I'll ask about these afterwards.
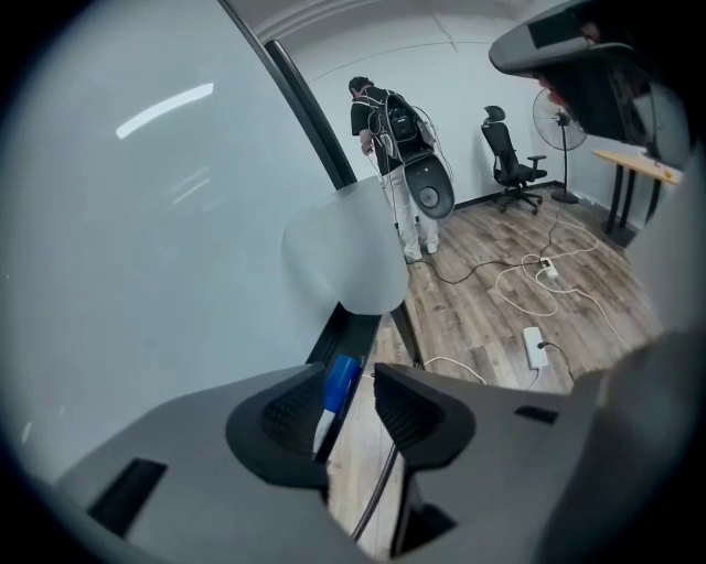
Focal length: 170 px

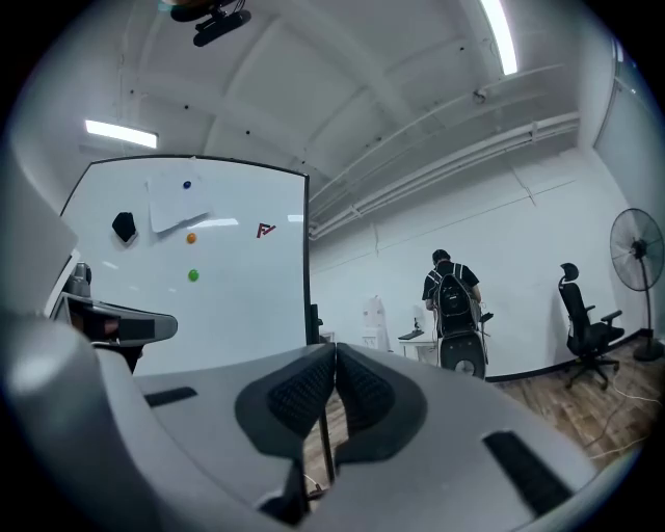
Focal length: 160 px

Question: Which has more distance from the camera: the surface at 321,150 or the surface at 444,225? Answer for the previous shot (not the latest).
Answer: surface at 444,225

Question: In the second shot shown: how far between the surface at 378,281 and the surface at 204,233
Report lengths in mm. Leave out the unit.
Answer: 2604

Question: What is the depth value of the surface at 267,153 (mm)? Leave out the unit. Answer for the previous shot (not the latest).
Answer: 110

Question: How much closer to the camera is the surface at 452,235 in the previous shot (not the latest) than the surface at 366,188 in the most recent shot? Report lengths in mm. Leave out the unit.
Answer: 1329

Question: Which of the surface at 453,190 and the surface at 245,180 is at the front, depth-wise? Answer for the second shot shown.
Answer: surface at 245,180

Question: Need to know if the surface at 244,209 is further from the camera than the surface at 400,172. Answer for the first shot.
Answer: No.

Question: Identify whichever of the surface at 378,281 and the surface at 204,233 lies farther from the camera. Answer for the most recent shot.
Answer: surface at 378,281

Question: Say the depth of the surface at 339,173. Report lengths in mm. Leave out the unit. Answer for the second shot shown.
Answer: 2929

